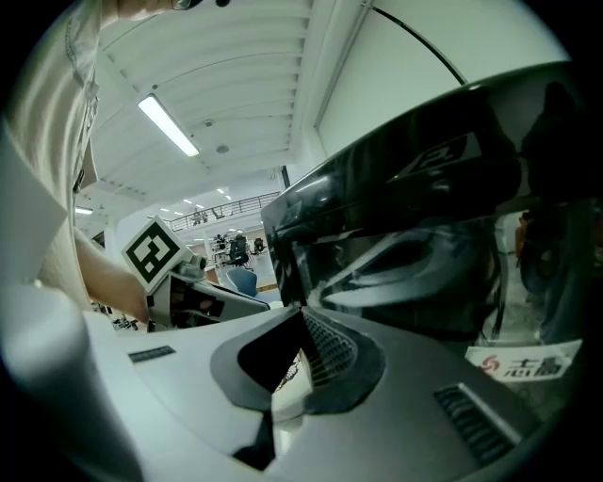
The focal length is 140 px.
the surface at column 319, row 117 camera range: 1.66 m
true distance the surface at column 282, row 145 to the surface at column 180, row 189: 2.56 m
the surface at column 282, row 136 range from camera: 2.38 m
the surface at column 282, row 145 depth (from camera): 2.68 m
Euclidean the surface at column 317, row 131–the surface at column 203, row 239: 6.19 m
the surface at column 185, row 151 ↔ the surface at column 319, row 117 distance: 1.96 m
